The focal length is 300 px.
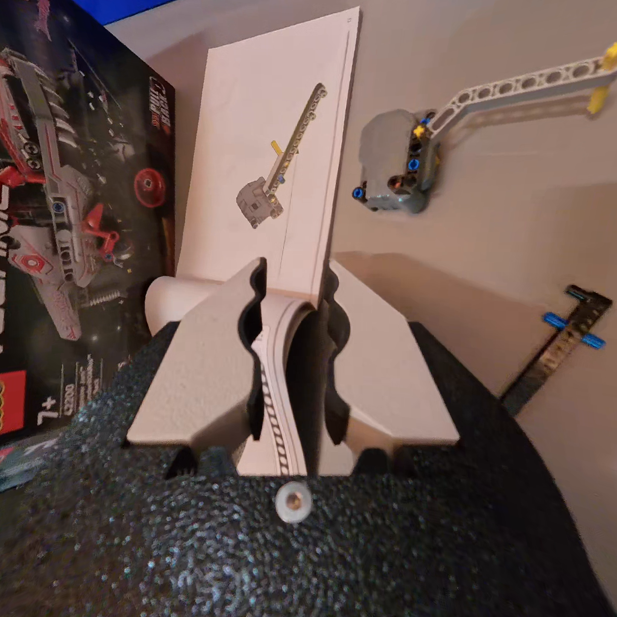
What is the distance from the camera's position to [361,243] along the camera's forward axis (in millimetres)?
193

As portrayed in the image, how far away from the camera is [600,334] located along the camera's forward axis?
5.92 inches

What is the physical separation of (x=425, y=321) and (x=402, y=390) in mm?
114

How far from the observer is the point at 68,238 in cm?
17.4

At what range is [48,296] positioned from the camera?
0.164 meters

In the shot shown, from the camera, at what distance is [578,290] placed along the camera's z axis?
0.490 feet

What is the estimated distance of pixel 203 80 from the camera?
24.2 centimetres

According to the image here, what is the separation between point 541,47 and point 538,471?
20.8 centimetres

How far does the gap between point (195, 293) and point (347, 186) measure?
0.124 metres

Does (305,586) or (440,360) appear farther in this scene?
(440,360)

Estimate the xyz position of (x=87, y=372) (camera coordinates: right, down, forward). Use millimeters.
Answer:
(-137, 39, 185)

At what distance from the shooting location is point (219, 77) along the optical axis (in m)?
0.233

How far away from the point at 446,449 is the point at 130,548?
0.058 metres

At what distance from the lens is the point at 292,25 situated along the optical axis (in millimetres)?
211

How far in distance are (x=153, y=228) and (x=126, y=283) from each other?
0.166 ft

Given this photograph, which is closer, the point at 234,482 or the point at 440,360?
the point at 234,482

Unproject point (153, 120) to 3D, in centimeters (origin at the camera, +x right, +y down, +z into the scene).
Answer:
(-12.5, -15.1, 23.1)

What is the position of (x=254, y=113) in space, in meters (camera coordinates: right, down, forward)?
(-0.041, -0.148, 0.221)

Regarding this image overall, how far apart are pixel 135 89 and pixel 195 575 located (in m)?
0.290

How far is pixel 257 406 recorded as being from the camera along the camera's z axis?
7.4cm
